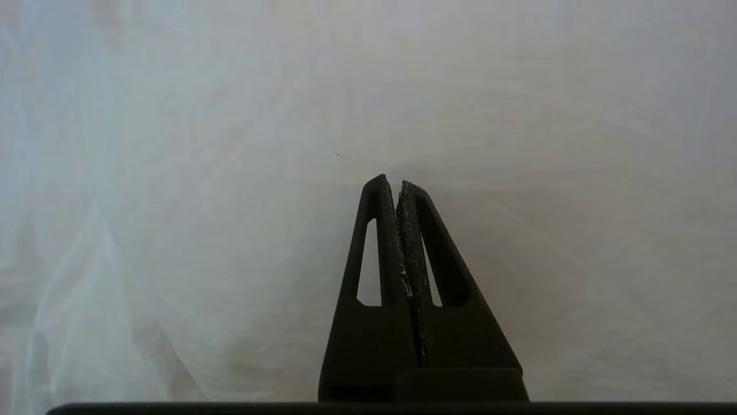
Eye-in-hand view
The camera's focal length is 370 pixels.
* **lens-to-spot at [474, 136] distance:** 13.8 cm
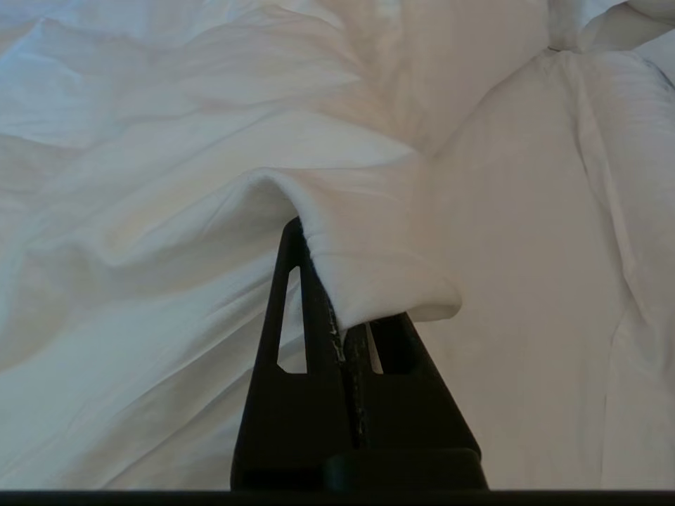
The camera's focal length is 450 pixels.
* **lens-to-spot at [593, 212] distance:** 63.6 cm
